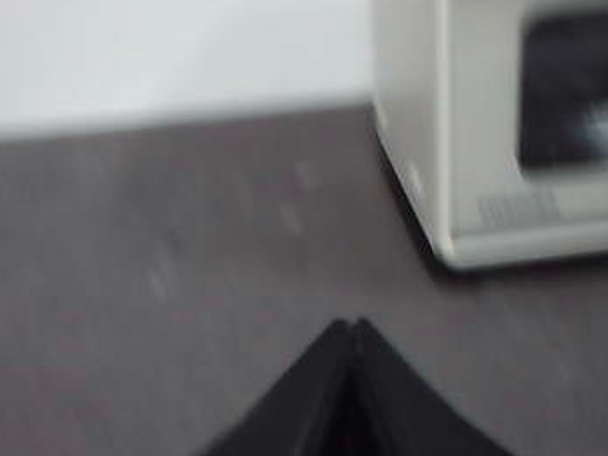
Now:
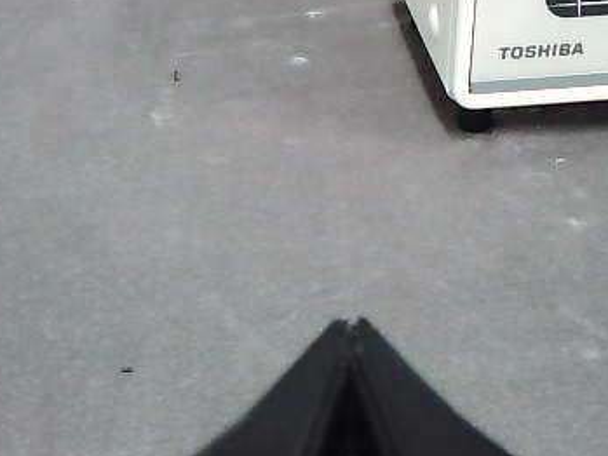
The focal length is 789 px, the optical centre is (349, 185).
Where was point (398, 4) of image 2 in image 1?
[383, 163]
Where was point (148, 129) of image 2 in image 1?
[147, 293]
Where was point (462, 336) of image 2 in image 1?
out of view
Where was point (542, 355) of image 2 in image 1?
out of view
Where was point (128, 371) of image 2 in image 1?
out of view
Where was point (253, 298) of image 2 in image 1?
out of view
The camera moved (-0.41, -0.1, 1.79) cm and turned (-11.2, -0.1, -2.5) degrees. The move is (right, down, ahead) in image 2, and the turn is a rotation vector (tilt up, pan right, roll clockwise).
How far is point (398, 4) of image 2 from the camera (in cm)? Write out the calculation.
Match in image 1: (383, 163)
Lens distortion: small
With the camera's turn undone = (383, 163) rotated by (11.2, 0.1, 2.5) degrees = (390, 7)
Parallax in x = 390 - 398 = -8 px, too small to triangulate
Depth ≈ 57.3 cm
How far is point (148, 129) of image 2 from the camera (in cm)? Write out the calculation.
Match in image 1: (147, 293)
Lens distortion: small
With the camera's turn undone = (147, 293) rotated by (11.2, 0.1, 2.5) degrees = (149, 129)
Parallax in x = 149 - 148 = 1 px, too small to triangulate
Depth ≈ 42.6 cm
